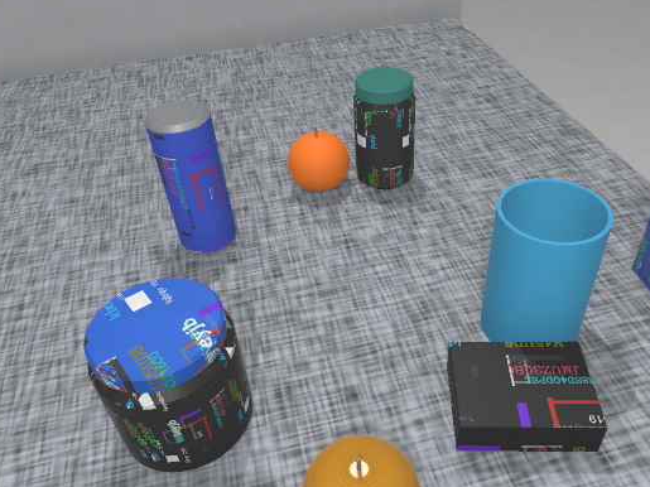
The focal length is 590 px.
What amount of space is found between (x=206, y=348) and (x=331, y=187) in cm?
29.8

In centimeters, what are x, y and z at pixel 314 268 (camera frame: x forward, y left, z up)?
(52.6, 0.9, -2.2)

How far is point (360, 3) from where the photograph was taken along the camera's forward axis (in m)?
0.942

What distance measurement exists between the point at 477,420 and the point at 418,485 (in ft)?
0.217

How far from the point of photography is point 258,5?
35.90 inches

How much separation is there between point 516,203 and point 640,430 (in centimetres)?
17.3

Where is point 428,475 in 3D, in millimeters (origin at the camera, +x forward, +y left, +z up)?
(367, -65, -146)

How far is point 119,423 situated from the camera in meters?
0.354

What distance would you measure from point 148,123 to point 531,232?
1.030ft

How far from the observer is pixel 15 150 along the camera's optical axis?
2.403 feet

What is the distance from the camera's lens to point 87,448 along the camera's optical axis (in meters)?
0.402

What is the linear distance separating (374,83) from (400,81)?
2.5 cm

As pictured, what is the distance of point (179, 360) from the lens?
0.329 meters

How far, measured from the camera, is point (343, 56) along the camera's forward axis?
0.892 metres

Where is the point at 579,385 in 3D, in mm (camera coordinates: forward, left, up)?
(374, -166, -92)

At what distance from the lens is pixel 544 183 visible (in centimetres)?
41.2

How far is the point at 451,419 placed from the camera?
0.396 m
